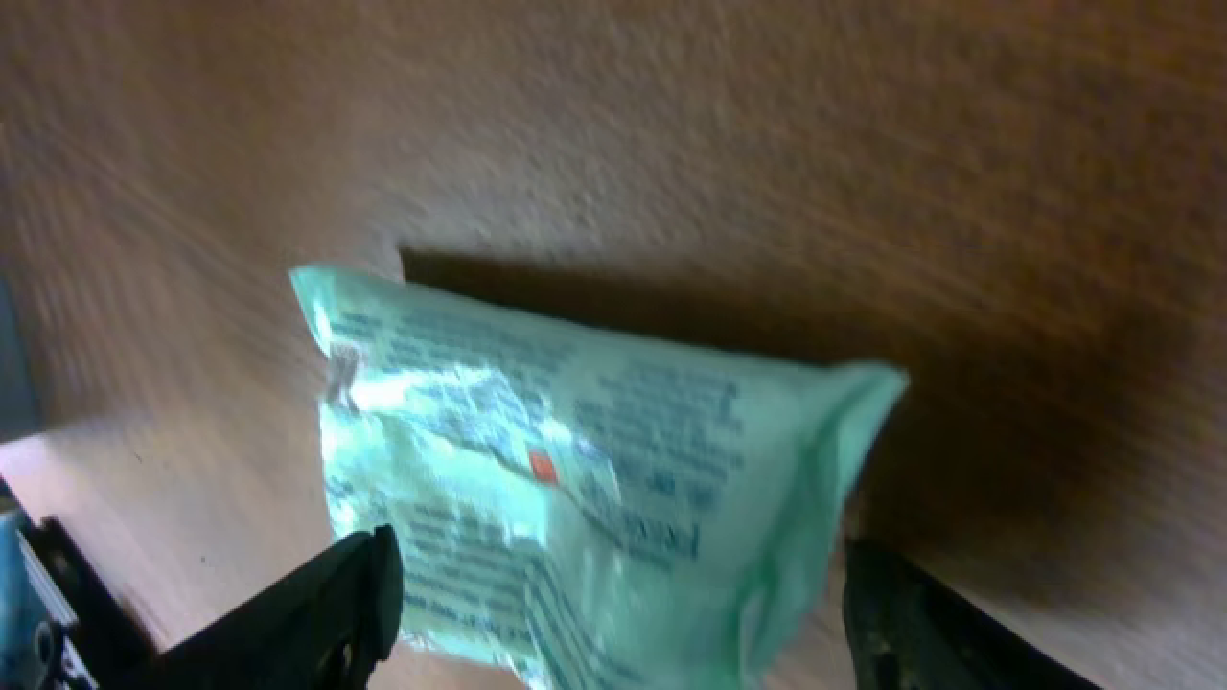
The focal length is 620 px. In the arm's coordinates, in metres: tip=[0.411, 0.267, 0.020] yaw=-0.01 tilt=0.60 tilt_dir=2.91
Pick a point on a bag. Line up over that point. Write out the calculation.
Bag: pixel (606, 472)
Spot straight below the gripper: (606, 571)
Gap right in the image ≈ -0.001 m
Gap up in the image ≈ 0.015 m
Image right, in the arm's axes = (cos(yaw), sin(yaw)) = (cos(-0.01), sin(-0.01)) = (1.000, -0.010)
Image up, in the arm's axes = (-sin(yaw), cos(yaw)) = (0.010, 1.000)
Move = gap right × image right + gap up × image up = -0.001 × (1.000, -0.010) + 0.015 × (0.010, 1.000) = (-0.001, 0.015) m
Goal = tip + move = (0.411, 0.267) + (-0.001, 0.015) = (0.410, 0.282) m
Distance to move = √((-0.001)² + 0.015²) = 0.015 m
Lined up to begin with (within 0.02 m)? 0.015 < 0.02, so yes
